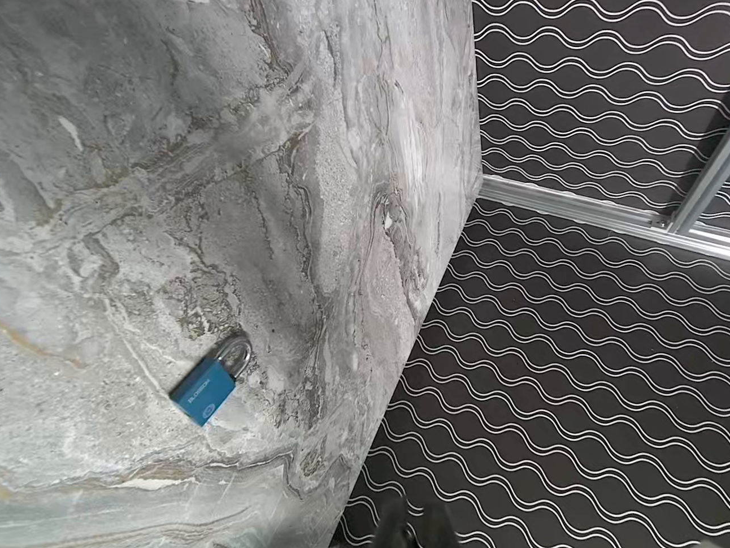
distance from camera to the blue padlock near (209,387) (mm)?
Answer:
287 millimeters.
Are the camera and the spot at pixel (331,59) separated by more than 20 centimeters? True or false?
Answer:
True.
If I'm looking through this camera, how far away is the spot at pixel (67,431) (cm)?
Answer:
23.1 centimeters.
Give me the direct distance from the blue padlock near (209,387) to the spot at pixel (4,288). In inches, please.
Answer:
5.1 inches.
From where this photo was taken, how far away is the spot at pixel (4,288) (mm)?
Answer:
190 millimeters.
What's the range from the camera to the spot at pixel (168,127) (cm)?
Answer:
22.7 centimeters.
